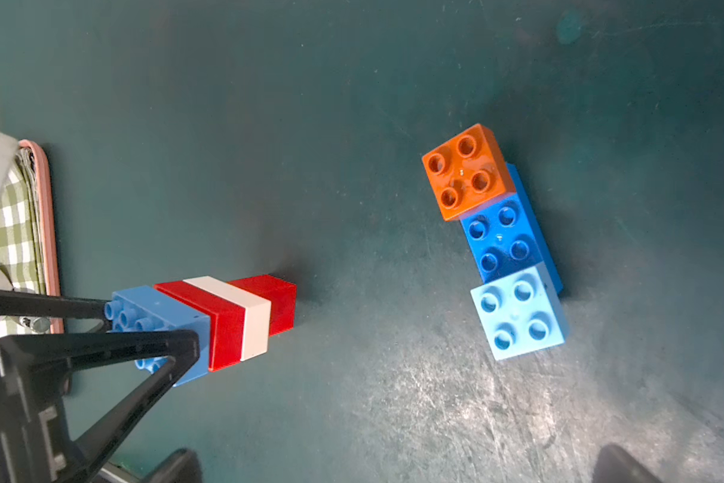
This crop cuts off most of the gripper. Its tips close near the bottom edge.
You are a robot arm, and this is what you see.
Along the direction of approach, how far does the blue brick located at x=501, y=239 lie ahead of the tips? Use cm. Approximately 11.6 centimetres.
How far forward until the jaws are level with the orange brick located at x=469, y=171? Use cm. Approximately 11.7 centimetres.
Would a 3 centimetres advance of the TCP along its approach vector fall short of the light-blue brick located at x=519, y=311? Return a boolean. True
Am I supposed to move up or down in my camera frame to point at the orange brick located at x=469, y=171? Up.
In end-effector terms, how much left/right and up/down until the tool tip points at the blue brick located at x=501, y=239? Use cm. 5.7 centimetres right and 0.3 centimetres up.
